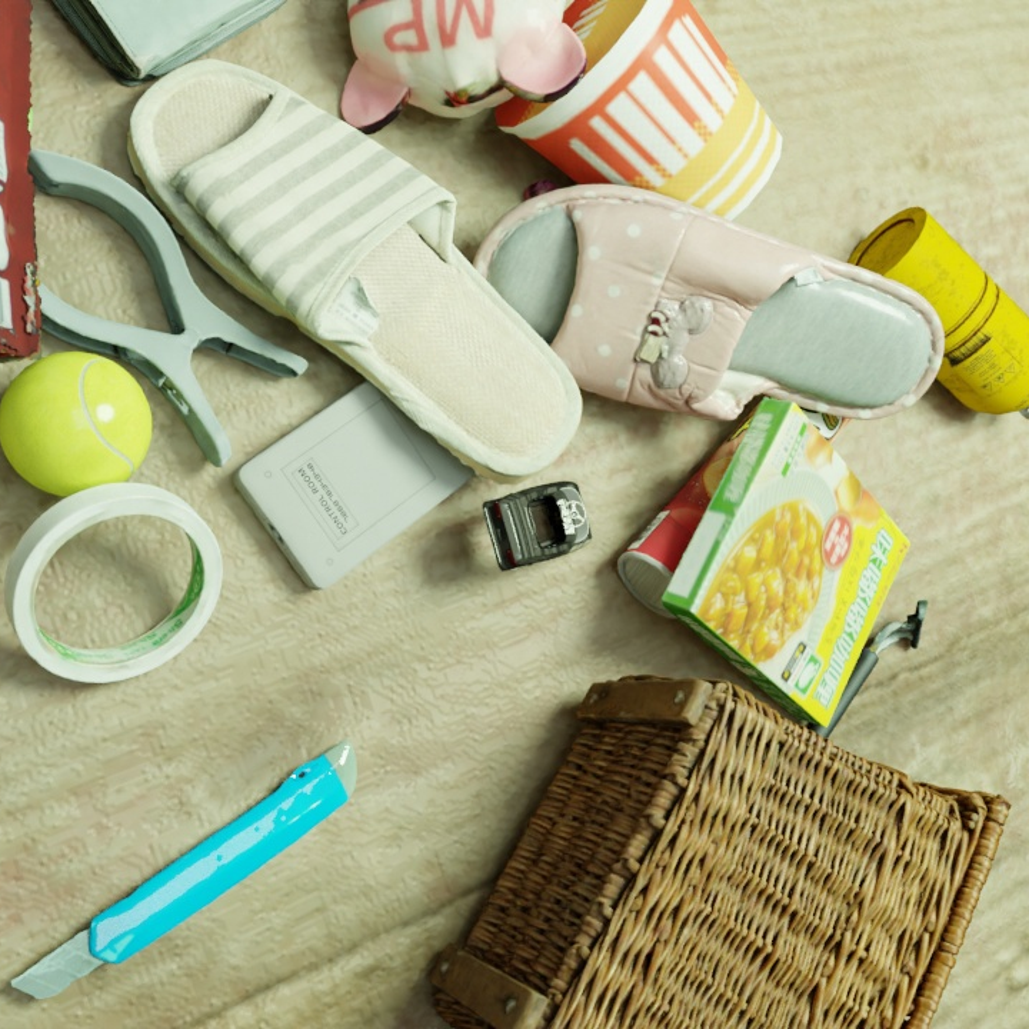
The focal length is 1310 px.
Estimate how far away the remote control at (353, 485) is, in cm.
68.5
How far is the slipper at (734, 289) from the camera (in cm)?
72.3
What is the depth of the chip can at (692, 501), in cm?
78.3
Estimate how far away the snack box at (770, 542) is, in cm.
76.0
